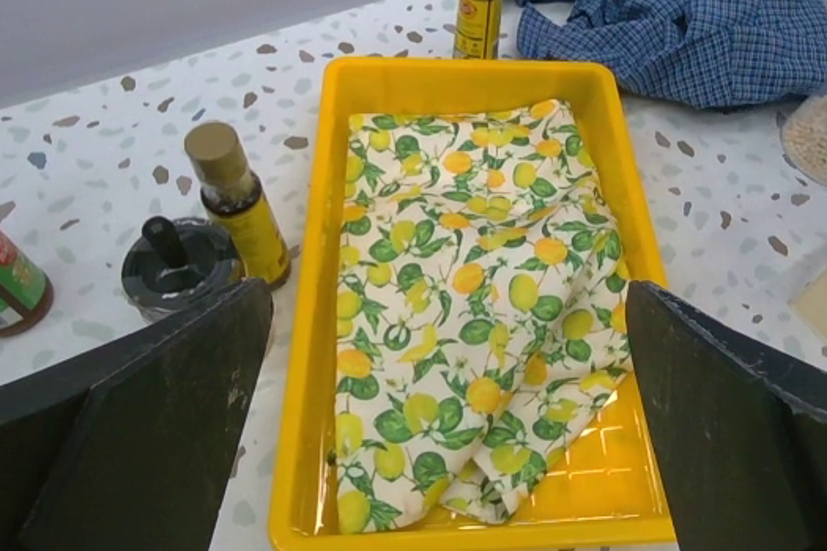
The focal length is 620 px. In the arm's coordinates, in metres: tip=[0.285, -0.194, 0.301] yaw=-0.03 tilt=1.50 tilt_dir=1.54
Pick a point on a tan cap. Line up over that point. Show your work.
Tan cap: pixel (213, 148)
Going straight down, the gripper lands at: (434, 519)
Gap right in the image ~ -0.131 m
Gap up in the image ~ 0.158 m
Image right, in the arm's axes = (cos(yaw), sin(yaw)) = (cos(-0.03), sin(-0.03)) = (1.000, -0.030)
Image up, in the arm's axes = (-sin(yaw), cos(yaw)) = (0.030, 1.000)
Move = gap right * image right + gap up * image up = -0.131 * (1.000, -0.030) + 0.158 * (0.030, 1.000) = (-0.126, 0.162) m
New position = tip + move = (0.285, -0.194) + (-0.126, 0.162) = (0.159, -0.032) m
Distance to move = sqrt((-0.126)**2 + 0.162**2) = 0.205 m
Lined up before the move (within 0.02 m)? 0.205 >= 0.02, so no
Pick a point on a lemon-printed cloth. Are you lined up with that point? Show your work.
Lemon-printed cloth: pixel (482, 347)
Going straight down, the gripper lands at: (434, 519)
Gap right in the image ~ 0.026 m
Gap up in the image ~ 0.091 m
Image right, in the arm's axes = (cos(yaw), sin(yaw)) = (cos(-0.03), sin(-0.03)) = (1.000, -0.030)
Image up, in the arm's axes = (-sin(yaw), cos(yaw)) = (0.030, 1.000)
Move = gap right * image right + gap up * image up = 0.026 * (1.000, -0.030) + 0.091 * (0.030, 1.000) = (0.029, 0.090) m
New position = tip + move = (0.285, -0.194) + (0.029, 0.090) = (0.314, -0.104) m
Distance to move = sqrt(0.029**2 + 0.090**2) = 0.095 m
Lined up (within 0.02 m)? 0.095 >= 0.02, so no
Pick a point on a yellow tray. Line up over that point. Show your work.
Yellow tray: pixel (602, 496)
Going straight down, the gripper lands at: (434, 519)
Gap right in the image ~ 0.106 m
Gap up in the image ~ 0.014 m
Image right, in the arm's axes = (cos(yaw), sin(yaw)) = (cos(-0.03), sin(-0.03)) = (1.000, -0.030)
Image up, in the arm's axes = (-sin(yaw), cos(yaw)) = (0.030, 1.000)
Move = gap right * image right + gap up * image up = 0.106 * (1.000, -0.030) + 0.014 * (0.030, 1.000) = (0.106, 0.011) m
New position = tip + move = (0.285, -0.194) + (0.106, 0.011) = (0.391, -0.183) m
Distance to move = sqrt(0.106**2 + 0.011**2) = 0.107 m
Lined up before the move (within 0.02 m)? 0.107 >= 0.02, so no
